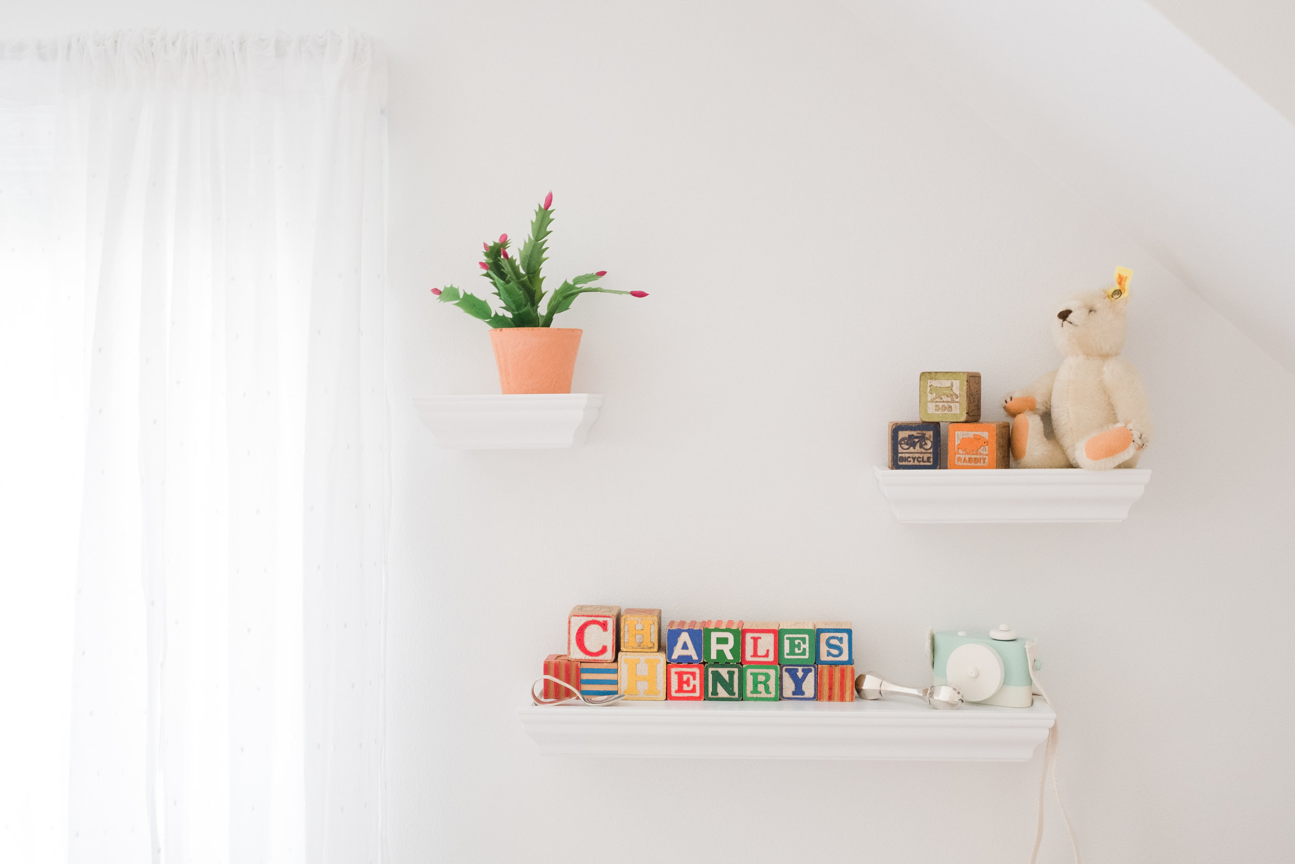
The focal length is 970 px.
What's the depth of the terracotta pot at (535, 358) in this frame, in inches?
Maybe 43.2 in.

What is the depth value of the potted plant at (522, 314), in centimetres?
Close to 110.4 cm.

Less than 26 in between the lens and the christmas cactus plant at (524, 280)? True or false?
false

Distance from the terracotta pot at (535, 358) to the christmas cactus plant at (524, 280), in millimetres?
Approximately 90 mm.

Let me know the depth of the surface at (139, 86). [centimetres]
Maybe 115.0 cm.

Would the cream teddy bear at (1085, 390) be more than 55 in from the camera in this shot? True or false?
false

